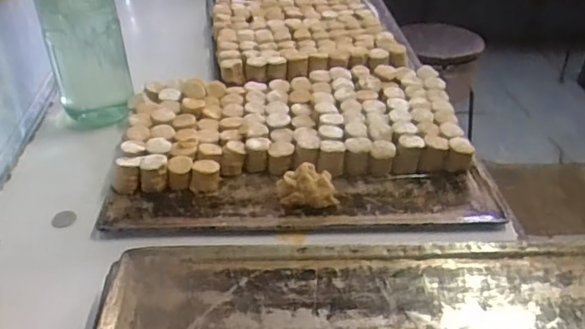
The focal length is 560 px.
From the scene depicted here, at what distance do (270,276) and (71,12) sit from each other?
0.48 meters

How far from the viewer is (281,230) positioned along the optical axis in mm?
605

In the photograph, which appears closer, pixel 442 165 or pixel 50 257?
pixel 50 257

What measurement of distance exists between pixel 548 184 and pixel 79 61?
1833 millimetres

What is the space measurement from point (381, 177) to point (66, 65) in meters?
0.45

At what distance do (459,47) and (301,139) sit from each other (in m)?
1.21

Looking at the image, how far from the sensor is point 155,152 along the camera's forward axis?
0.68 meters

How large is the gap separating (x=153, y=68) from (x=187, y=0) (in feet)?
0.62

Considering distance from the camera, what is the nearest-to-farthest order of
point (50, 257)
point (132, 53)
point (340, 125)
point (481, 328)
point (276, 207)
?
point (481, 328) < point (50, 257) < point (276, 207) < point (340, 125) < point (132, 53)

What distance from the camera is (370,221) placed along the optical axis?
626mm

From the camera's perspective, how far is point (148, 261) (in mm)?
505

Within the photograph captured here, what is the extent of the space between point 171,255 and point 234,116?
0.30m

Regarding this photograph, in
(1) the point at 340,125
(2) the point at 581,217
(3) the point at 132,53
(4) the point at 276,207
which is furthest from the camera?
(2) the point at 581,217

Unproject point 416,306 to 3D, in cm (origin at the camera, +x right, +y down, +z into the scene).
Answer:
(10.5, 12.0, 47.1)

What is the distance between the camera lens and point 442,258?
1.665ft

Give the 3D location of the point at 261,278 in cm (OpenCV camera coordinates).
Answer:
(-2.8, 10.2, 49.3)

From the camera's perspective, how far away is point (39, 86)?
861 millimetres

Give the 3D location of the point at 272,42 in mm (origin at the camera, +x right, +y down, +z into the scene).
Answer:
(-36, -211, 972)

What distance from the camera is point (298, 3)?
1.12m

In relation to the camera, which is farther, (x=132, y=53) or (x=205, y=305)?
(x=132, y=53)

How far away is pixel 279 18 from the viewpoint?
105.8 cm

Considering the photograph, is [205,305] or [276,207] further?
[276,207]

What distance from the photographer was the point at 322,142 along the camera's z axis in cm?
69.4
